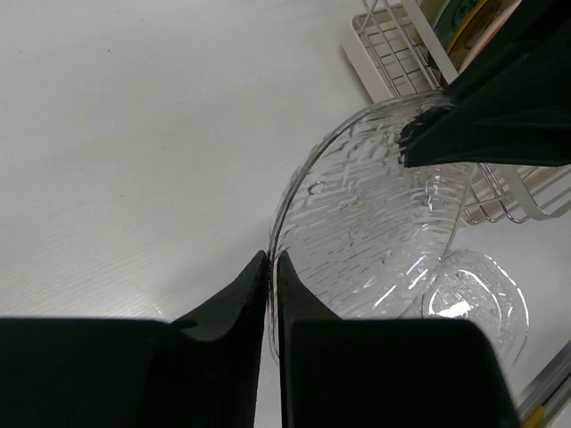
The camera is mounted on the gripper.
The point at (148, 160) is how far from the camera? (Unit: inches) approx. 14.0 inches
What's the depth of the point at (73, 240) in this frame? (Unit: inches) approx. 12.6 inches
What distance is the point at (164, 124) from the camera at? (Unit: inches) approx. 14.6 inches
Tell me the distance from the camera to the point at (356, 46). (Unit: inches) approx. 16.5 inches
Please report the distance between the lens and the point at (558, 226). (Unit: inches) approx. 19.7 inches
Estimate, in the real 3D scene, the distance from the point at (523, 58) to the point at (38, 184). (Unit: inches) approx. 14.8 inches
